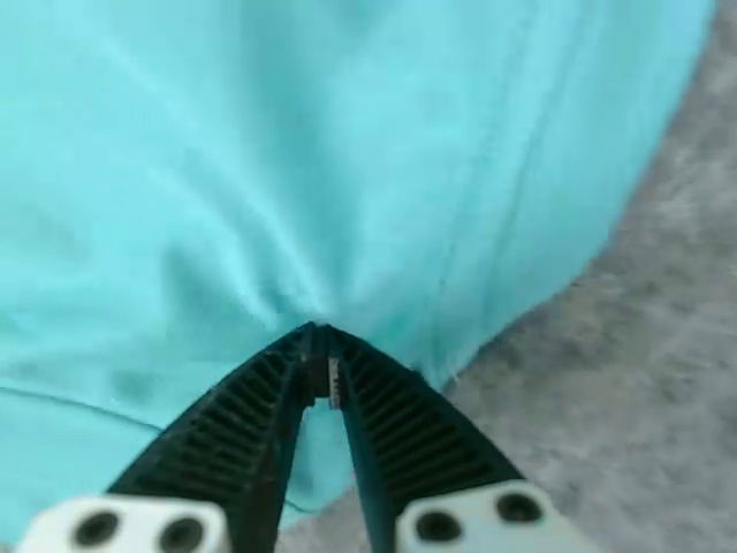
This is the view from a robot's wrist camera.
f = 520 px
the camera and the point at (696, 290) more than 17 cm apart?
no
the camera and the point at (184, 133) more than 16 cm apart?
no
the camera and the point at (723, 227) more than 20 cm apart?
no
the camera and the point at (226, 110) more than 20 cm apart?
no
